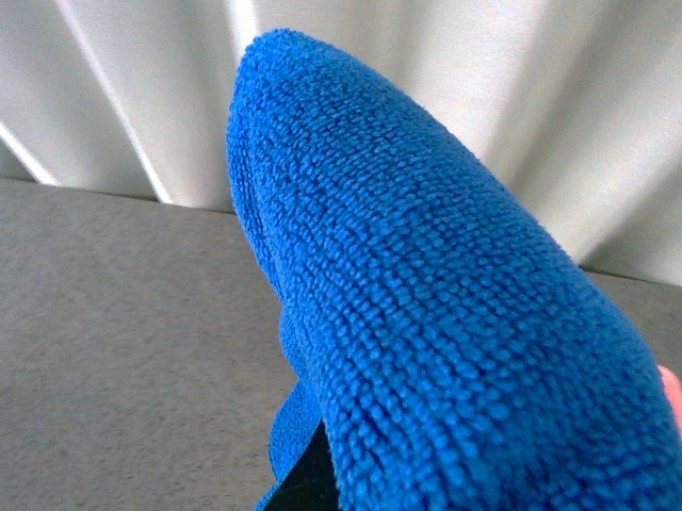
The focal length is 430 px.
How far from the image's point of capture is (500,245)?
2.74 inches

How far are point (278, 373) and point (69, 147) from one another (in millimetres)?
370

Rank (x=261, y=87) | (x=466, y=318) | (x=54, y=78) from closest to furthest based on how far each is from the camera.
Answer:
(x=466, y=318)
(x=261, y=87)
(x=54, y=78)

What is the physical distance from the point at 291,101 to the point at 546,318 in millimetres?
63

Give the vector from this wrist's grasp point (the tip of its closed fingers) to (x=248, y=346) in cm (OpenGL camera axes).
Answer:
(-10.6, -6.8, -34.5)

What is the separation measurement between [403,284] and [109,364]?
0.45m

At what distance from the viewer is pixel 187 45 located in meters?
0.38

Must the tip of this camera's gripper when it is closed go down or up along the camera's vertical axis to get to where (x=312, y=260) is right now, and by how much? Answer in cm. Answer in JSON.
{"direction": "up", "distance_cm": 2.3}

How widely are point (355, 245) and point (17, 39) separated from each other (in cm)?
48.9

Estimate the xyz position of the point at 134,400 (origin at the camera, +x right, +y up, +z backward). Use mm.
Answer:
(-202, -137, -412)

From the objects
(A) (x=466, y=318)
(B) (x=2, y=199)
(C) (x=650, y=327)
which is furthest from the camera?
(B) (x=2, y=199)

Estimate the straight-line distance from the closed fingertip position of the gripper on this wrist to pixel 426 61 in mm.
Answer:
301

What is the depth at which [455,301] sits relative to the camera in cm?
6.3

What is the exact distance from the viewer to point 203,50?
1.259 ft

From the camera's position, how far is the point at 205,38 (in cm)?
37.4

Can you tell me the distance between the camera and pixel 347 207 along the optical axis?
7.3cm

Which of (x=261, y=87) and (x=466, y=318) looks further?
(x=261, y=87)

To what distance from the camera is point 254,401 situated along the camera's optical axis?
41.5 centimetres

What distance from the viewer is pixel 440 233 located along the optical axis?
6.9cm

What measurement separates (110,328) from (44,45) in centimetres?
28.6

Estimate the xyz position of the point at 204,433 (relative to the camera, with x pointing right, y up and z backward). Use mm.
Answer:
(-130, -163, -398)

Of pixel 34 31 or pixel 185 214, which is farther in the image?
pixel 185 214

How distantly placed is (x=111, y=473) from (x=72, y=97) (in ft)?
1.26

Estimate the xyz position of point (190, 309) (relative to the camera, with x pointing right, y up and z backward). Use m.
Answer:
(-0.167, -0.053, -0.466)

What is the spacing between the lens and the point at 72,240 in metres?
0.51

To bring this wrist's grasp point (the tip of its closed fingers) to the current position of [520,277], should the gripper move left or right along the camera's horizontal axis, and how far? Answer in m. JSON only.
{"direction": "right", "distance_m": 0.020}

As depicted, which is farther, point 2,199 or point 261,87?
point 2,199
